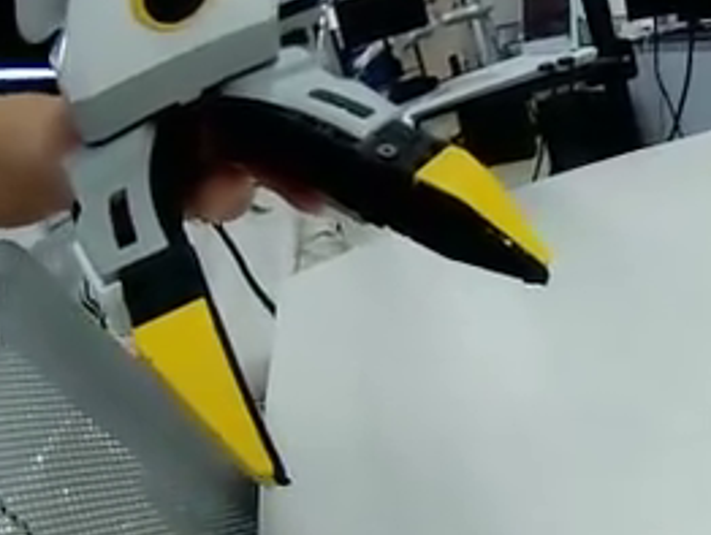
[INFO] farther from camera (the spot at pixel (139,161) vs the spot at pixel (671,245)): the spot at pixel (671,245)
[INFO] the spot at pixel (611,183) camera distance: 0.50 m
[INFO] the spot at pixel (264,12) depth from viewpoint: 0.19 m
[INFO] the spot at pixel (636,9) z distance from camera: 2.16 m
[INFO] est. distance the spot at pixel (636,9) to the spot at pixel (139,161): 2.60 m
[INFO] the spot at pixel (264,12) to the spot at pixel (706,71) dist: 2.08 m
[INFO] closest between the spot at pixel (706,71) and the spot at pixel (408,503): the spot at pixel (408,503)
